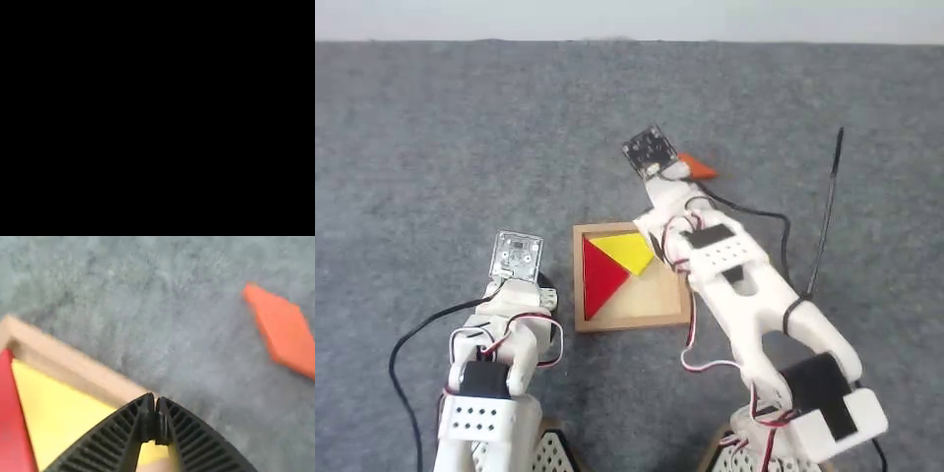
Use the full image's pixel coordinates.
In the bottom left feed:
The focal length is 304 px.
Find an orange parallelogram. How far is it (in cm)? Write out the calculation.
Location: (286, 332)
Edge pixels: (266, 342), (307, 323)
Apparent size = √((307 - 266)² + (342 - 323)²) = 45 px
True size ≈ 2.8 cm
Distance from the camera = focal length · true size / apparent size = 304 · 2.8 / 45 = 18.9 cm
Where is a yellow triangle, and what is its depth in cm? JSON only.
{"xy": [71, 423], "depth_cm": 15.2}
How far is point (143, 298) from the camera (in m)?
0.184
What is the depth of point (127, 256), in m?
0.189
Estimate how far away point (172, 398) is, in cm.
17.3
